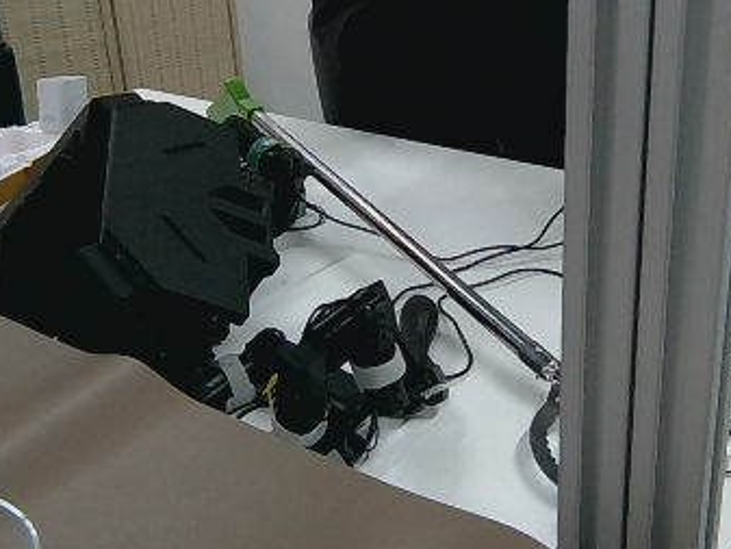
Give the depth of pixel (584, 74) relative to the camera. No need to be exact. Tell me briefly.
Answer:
34 cm from the camera.
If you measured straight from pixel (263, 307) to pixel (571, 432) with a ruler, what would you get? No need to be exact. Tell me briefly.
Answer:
57 cm
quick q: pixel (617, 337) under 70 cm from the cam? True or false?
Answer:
True
